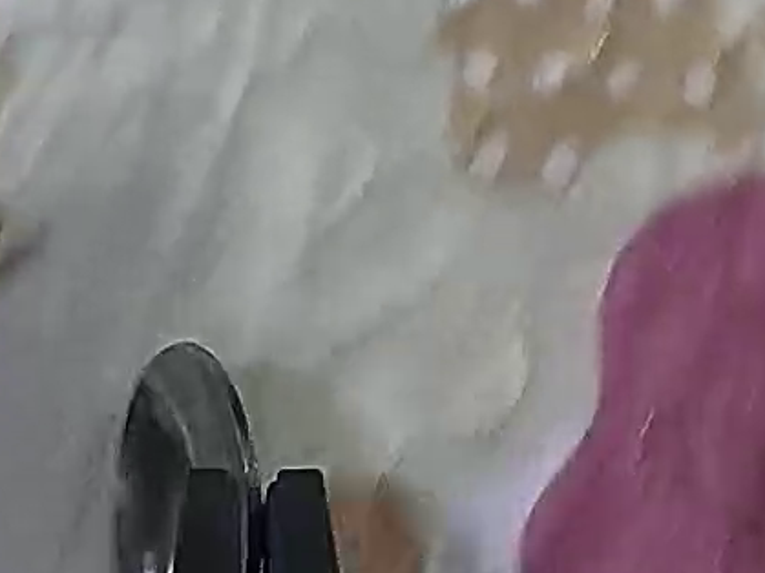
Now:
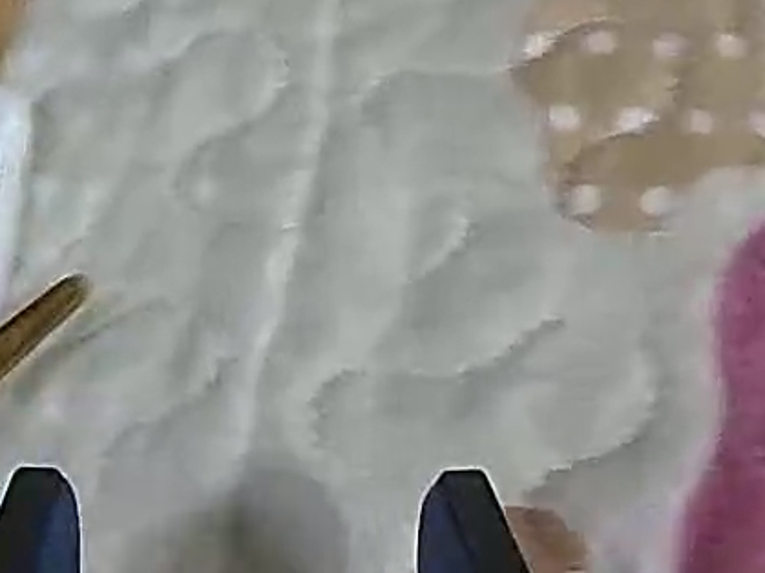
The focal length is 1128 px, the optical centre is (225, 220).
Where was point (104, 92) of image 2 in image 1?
[61, 32]
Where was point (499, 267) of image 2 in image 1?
[390, 226]
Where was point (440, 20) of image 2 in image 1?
out of view
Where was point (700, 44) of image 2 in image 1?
out of view
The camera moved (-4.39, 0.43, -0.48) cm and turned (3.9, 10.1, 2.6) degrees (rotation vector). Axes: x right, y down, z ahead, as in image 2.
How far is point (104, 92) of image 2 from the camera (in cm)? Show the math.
In image 1: (61, 32)
Lens distortion: small
With the camera's turn undone = (61, 32) rotated by (-3.9, -10.1, -2.6) degrees = (-154, 116)
Parallax in x = -154 - 104 = -258 px
Pixels from centre = -154 - 225 = -379 px
Depth = (focal length · move right - pixels from centre · move ahead) / parallax = (1128 · (-4.39) - (-379) · (-0.48)) / (-258) = (-4951.92 - 181.92) / (-258) = -5133.84 / (-258) = 19.9 cm
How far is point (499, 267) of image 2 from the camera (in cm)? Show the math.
In image 1: (390, 226)
Lens distortion: small
With the camera's turn undone = (390, 226) rotated by (-3.9, -10.1, -2.6) degrees = (192, 300)
Parallax in x = 192 - 499 = -307 px
Pixels from centre = 192 - 225 = -33 px
Depth = (focal length · move right - pixels from centre · move ahead) / parallax = (1128 · (-4.39) - (-33) · (-0.48)) / (-307) = (-4951.92 - 15.84) / (-307) = -4967.76 / (-307) = 16.2 cm
